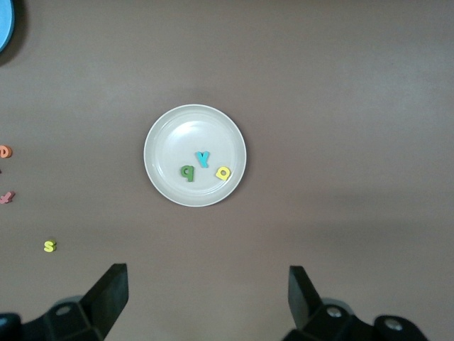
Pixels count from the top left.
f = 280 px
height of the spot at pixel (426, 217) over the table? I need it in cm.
Its height is 0.0 centimeters.

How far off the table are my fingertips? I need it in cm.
I'd estimate 39.9 centimeters.

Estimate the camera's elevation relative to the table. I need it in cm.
It's 55.2 centimeters up.

